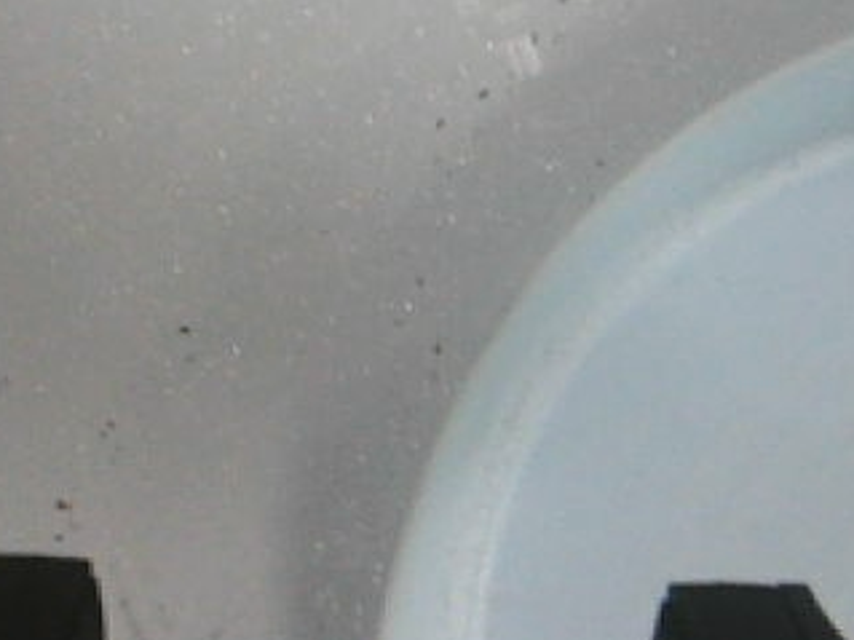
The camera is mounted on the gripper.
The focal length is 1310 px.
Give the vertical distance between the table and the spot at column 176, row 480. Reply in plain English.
Measured up from the table, the spot at column 176, row 480 is at 0.0cm.
